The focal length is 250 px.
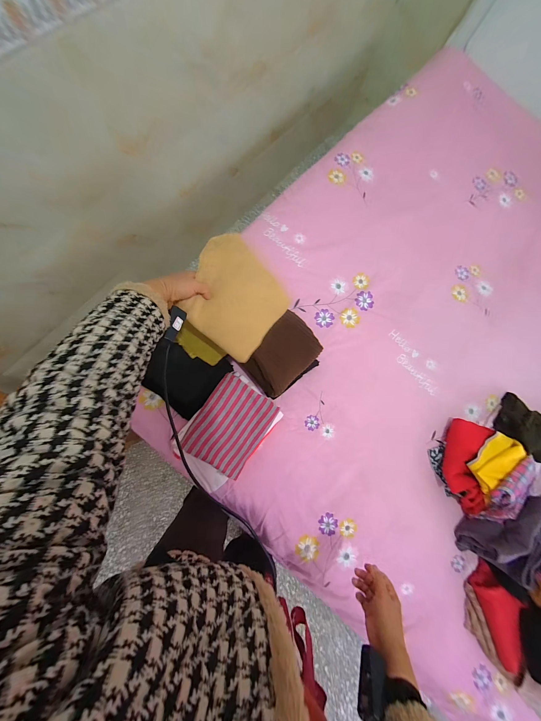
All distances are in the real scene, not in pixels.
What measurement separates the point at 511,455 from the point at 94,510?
0.981 meters

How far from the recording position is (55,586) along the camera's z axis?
0.443ft

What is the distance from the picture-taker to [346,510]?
71.5cm

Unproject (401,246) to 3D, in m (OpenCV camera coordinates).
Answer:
(0.459, -0.400, 0.864)

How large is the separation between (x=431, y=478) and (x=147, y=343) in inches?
34.68

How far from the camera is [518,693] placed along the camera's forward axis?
0.647 meters

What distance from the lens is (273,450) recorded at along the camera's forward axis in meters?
0.710

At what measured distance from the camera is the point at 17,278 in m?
0.721

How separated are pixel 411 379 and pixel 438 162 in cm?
83.0

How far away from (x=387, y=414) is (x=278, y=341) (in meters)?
0.449

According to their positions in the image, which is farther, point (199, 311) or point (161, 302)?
point (199, 311)

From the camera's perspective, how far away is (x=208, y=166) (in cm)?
92.5

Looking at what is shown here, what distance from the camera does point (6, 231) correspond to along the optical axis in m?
0.643

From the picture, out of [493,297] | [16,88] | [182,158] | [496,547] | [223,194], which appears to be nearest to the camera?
[16,88]

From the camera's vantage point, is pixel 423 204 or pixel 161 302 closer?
pixel 161 302

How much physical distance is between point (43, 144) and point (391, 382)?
110.6cm

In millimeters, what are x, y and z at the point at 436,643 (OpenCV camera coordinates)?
(459, 783, 679)

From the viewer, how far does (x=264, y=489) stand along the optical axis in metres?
0.685

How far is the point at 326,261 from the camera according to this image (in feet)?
2.681

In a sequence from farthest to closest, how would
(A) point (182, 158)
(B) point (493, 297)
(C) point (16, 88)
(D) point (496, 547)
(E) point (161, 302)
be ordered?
(B) point (493, 297), (A) point (182, 158), (D) point (496, 547), (C) point (16, 88), (E) point (161, 302)

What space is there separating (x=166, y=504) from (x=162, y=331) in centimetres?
104.0

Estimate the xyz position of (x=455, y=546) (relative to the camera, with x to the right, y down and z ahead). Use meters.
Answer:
(0.549, 0.552, 0.729)
